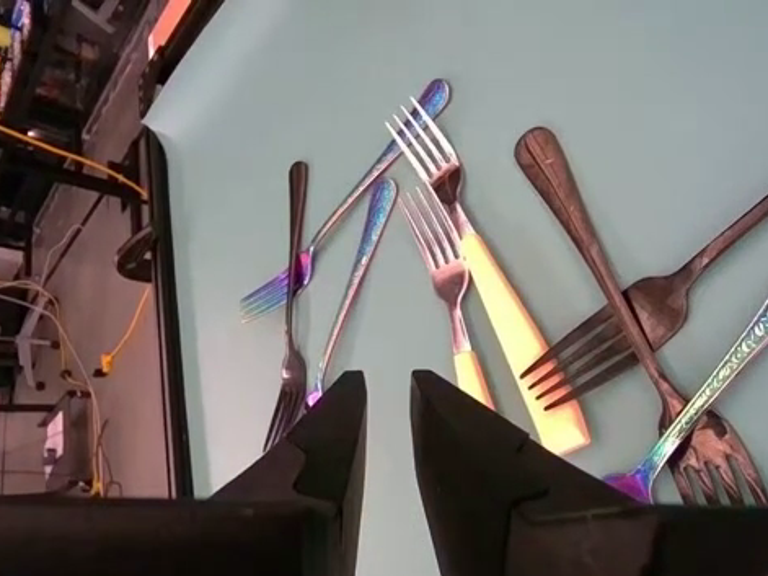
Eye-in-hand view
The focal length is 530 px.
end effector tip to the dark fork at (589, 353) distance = 5.5 in
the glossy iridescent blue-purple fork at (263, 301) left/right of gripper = left
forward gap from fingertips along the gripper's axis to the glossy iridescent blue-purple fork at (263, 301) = 10.8 in
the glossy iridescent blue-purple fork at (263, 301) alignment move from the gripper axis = left: 2.6 in and down: 3.2 in
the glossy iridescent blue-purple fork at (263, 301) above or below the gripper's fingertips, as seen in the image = above
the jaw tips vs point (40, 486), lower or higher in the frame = higher
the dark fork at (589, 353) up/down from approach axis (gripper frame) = down: 1.5 in
